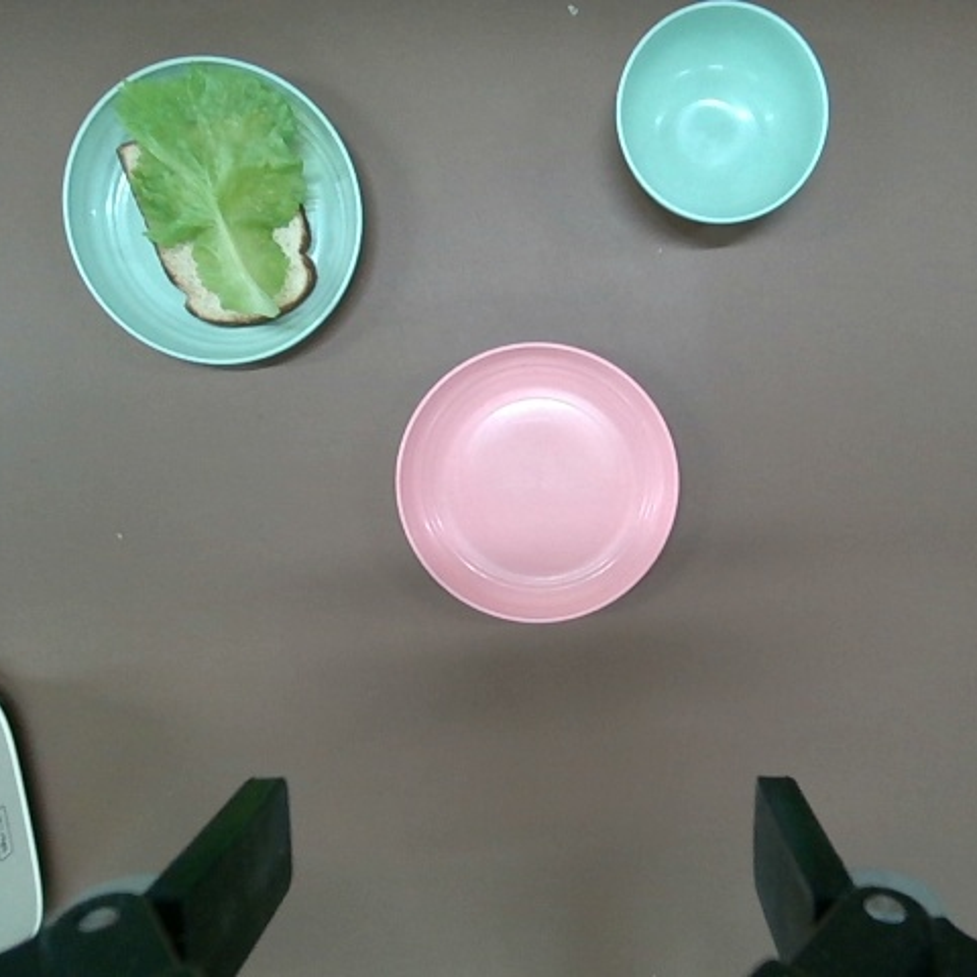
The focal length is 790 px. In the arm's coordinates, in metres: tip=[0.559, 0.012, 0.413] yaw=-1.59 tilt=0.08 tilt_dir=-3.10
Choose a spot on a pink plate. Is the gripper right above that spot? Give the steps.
Pink plate: at (538, 483)
Where the gripper would land: (557, 489)
Error right in the picture ≈ -0.013 m
Error up in the picture ≈ 0.006 m
Picture right, in the arm's axes = (cos(yaw), sin(yaw)) = (cos(-1.59), sin(-1.59)) = (-0.019, -1.000)
Picture up, in the arm's axes = (-sin(yaw), cos(yaw)) = (1.000, -0.019)
Move = error right · picture right + error up · picture up = -0.013 · (-0.019, -1.000) + 0.006 · (1.000, -0.019) = (0.006, 0.013) m
Target = tip + move = (0.559, 0.012) + (0.006, 0.013) = (0.565, 0.025) m
Distance to move = √(0.006² + 0.013²) = 0.014 m
Lined up (within 0.02 m)? 0.014 < 0.02, so yes
